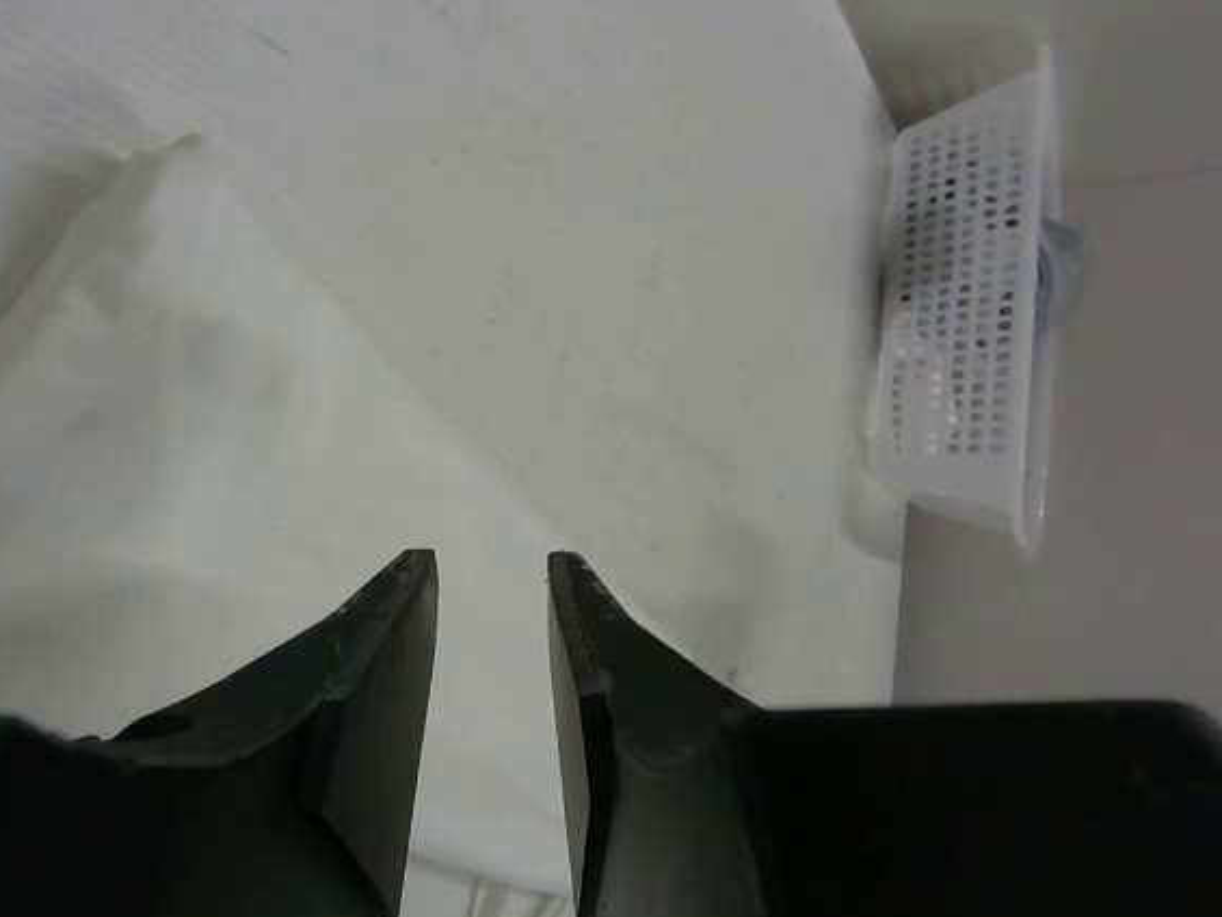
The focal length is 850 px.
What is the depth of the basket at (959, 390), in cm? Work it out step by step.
Real span ~ 10.3 cm
Edge pixels: (886, 295), (1035, 303)
Span in the image = sqrt((1035 - 886)**2 + (303 - 295)**2) = 149 px
Distance from the camera = focal length * real span / span in the image = 850 * 10.3 / 149 = 58.8 cm
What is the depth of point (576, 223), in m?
0.301
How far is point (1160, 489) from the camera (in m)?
0.693
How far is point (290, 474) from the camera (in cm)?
20.5
